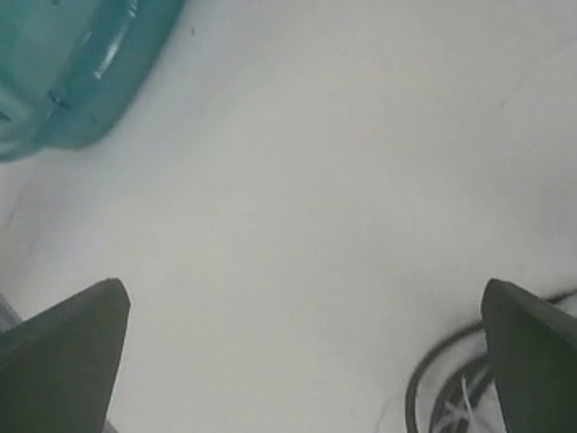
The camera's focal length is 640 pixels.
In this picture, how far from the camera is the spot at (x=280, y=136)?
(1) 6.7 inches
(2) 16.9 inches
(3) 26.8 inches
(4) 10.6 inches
2
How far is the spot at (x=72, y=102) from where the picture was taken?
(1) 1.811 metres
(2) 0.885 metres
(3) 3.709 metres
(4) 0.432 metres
4
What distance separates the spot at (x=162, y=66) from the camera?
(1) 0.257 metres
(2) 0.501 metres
2
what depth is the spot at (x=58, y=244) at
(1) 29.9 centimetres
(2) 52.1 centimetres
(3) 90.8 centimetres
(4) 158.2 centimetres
2
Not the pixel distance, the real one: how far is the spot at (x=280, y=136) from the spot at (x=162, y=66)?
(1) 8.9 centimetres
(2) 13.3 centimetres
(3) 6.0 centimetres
2
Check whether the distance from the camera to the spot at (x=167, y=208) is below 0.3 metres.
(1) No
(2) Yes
1
